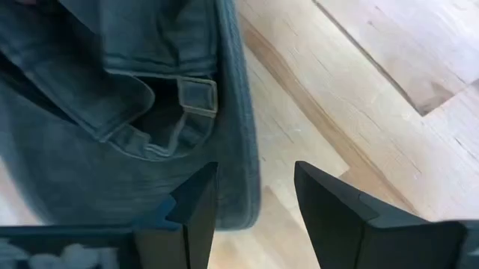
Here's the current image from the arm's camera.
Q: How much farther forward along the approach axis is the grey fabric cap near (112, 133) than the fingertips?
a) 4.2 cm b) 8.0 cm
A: a) 4.2 cm
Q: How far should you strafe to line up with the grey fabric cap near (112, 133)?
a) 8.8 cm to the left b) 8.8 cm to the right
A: a) 8.8 cm to the left
